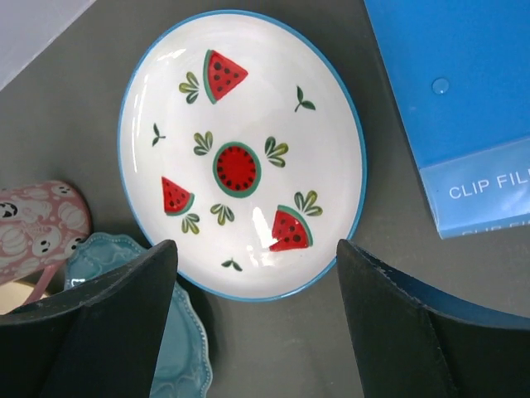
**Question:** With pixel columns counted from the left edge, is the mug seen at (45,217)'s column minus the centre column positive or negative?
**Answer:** negative

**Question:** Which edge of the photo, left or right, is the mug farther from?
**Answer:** right

